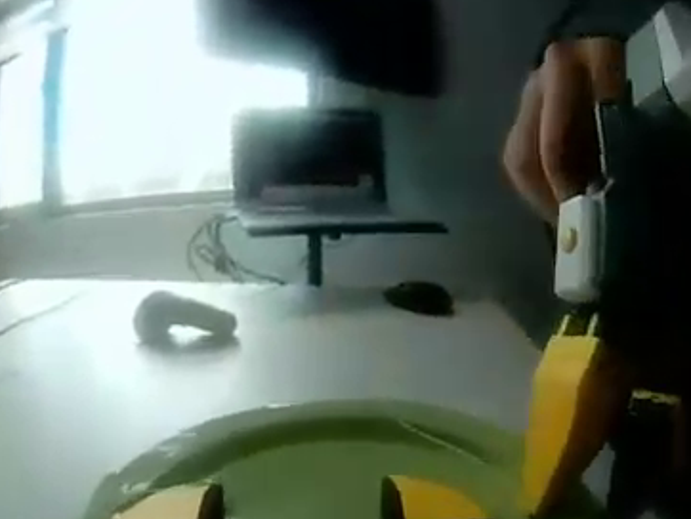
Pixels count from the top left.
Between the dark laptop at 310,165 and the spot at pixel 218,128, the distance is 582 millimeters.
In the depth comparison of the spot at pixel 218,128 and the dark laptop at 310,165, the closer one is the dark laptop at 310,165.
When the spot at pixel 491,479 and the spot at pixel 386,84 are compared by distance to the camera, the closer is the spot at pixel 491,479.
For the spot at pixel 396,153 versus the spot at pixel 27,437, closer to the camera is the spot at pixel 27,437.
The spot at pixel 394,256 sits 1175 millimeters from the camera.
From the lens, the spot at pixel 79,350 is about 394 millimeters away.
